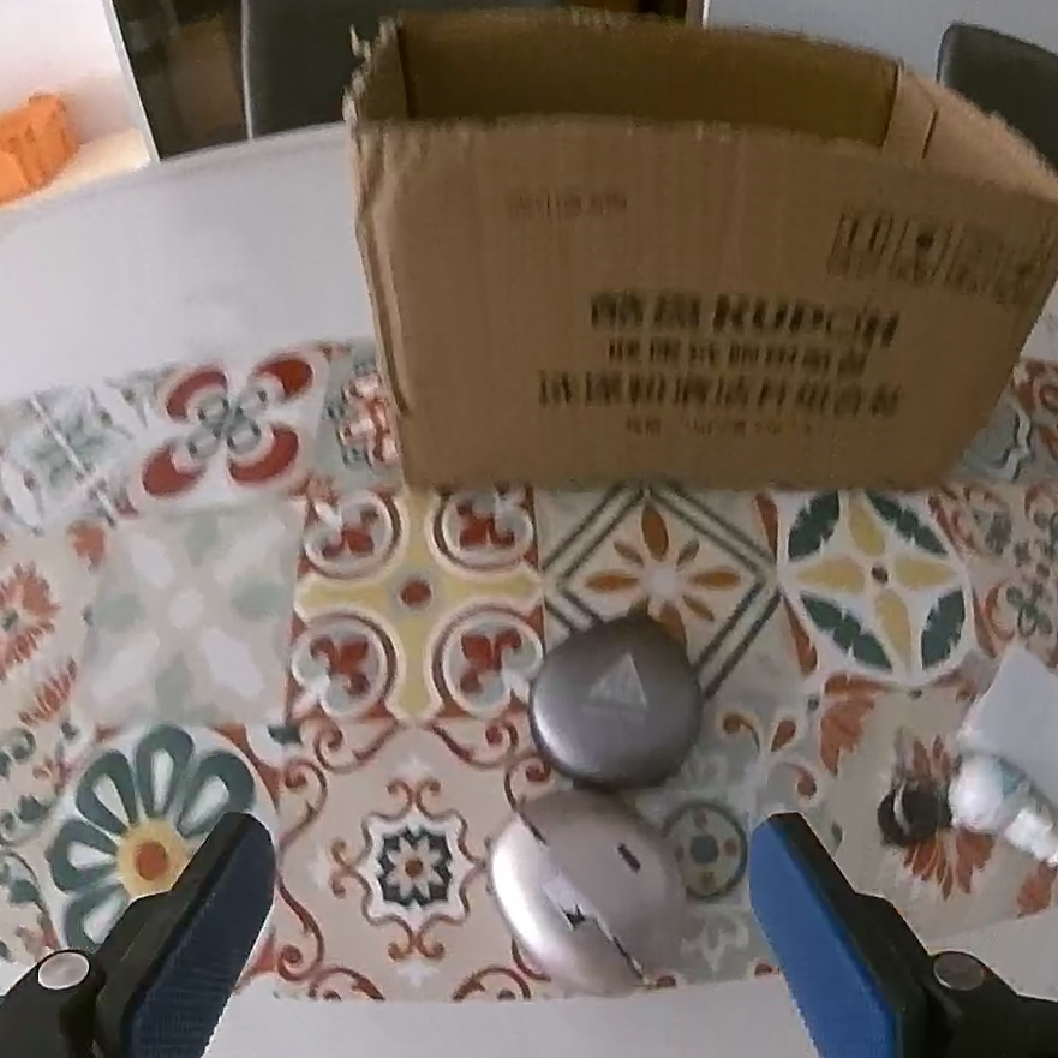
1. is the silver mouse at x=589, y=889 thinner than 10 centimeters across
yes
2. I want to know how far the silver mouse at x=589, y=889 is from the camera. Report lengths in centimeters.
18.7
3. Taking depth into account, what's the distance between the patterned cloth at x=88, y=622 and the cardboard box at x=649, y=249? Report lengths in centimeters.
24.5
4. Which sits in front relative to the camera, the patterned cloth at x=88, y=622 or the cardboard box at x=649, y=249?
cardboard box
